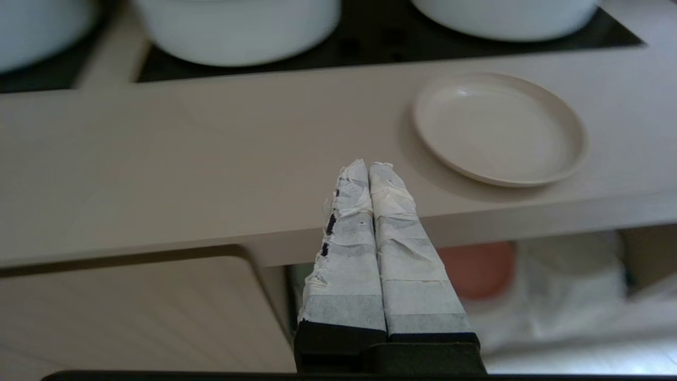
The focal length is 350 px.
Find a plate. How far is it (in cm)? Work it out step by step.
Location: (500, 128)
Endpoints: (412, 108), (586, 151)
Size in the image = sqrt((586 - 412)^2 + (151 - 108)^2) = 179 px
Real size: about 20.1 cm
Distance = focal length * real size / size in the image = 350 * 20.1 / 179 = 39.3 cm
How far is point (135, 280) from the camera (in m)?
0.354
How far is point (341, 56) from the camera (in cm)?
51.1
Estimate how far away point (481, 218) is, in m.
0.360
